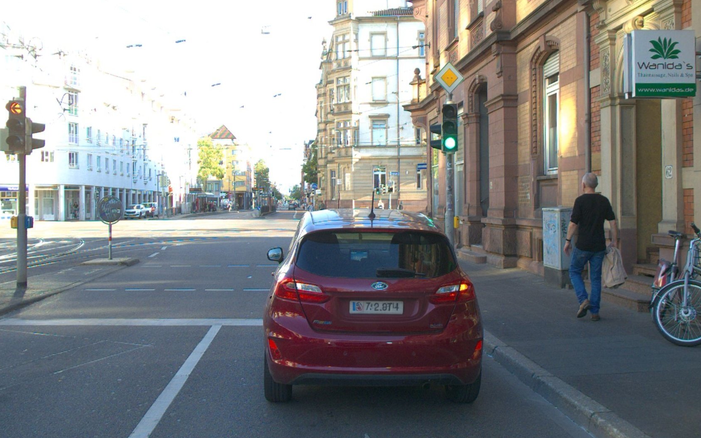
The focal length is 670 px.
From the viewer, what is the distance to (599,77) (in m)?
10.6

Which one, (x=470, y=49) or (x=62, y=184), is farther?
(x=62, y=184)

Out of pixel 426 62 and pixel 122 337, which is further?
pixel 426 62

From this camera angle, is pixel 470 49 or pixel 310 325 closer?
pixel 310 325

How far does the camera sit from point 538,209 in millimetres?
13469

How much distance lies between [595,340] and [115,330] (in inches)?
218

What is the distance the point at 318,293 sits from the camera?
4.80m

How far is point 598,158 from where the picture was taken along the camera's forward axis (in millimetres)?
10694

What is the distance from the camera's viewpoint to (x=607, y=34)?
396 inches

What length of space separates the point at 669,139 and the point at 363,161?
54302 mm

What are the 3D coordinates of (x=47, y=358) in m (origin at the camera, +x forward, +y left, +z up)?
(6.58, 2.95, -1.30)

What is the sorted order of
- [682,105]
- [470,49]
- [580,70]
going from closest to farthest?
[682,105] → [580,70] → [470,49]

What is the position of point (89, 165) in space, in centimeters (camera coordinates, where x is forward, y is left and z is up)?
(6983, 2710, 527)

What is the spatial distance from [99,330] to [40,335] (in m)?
0.64

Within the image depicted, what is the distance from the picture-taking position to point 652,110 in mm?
9996

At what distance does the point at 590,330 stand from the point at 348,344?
4.22 metres

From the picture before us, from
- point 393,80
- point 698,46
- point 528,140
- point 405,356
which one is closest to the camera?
point 405,356

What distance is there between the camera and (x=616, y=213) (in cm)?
822

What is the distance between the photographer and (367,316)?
4.63 meters

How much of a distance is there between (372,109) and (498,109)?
4824cm

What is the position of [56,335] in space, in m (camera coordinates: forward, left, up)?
(7.85, 3.41, -1.29)

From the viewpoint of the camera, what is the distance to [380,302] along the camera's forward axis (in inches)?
182

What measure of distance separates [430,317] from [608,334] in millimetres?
3699
